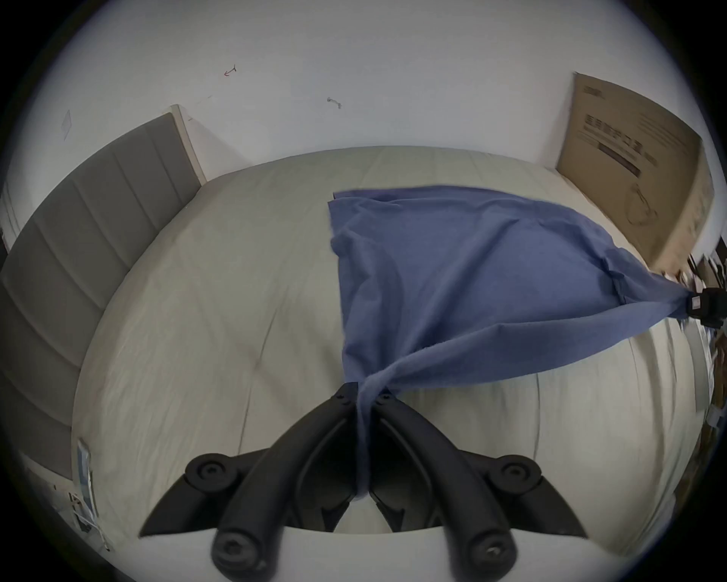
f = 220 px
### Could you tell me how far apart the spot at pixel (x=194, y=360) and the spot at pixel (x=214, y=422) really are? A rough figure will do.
about 8 centimeters

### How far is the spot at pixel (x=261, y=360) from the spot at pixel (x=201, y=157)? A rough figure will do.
about 92 centimeters

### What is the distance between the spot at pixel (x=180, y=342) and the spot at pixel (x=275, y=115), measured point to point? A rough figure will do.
about 74 centimeters

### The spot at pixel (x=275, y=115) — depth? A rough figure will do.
about 52 centimeters

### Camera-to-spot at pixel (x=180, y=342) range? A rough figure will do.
about 20 centimeters

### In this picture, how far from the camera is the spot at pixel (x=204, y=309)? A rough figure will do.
about 23 centimeters

